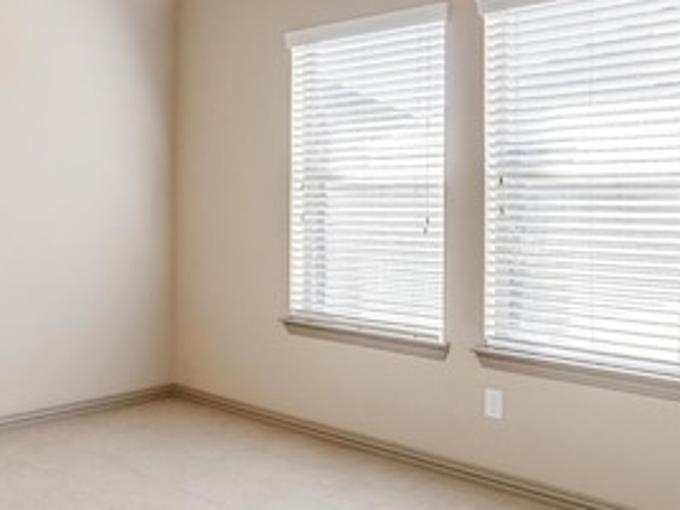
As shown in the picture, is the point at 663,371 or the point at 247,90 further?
the point at 247,90

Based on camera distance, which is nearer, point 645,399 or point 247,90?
point 645,399

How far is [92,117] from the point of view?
463cm

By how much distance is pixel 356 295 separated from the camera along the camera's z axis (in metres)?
4.38

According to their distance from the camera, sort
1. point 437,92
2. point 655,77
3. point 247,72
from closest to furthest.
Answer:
point 655,77 → point 437,92 → point 247,72

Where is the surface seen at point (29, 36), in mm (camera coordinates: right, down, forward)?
(-1714, -1213, 4256)

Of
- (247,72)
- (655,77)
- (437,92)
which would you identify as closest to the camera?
(655,77)

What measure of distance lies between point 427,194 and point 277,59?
1.21 meters

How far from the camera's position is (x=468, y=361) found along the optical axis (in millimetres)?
3947

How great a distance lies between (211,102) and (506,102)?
1.89m

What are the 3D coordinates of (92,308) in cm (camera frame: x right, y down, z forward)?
(-147, 32, 472)

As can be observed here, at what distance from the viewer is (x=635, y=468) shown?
3520 millimetres

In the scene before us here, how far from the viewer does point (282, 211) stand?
15.2 feet

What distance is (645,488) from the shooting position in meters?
3.50

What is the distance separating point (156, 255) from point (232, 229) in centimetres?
57

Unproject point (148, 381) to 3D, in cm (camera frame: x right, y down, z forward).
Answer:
(-121, 80, 510)

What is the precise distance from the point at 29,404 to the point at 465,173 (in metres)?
2.64

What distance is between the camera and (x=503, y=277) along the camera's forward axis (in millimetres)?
3856

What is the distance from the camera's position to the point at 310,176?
178 inches

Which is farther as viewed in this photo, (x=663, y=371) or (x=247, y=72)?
(x=247, y=72)

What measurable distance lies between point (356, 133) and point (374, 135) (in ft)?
0.37

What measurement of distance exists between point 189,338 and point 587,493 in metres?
2.48

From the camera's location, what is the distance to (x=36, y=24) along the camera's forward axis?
169 inches
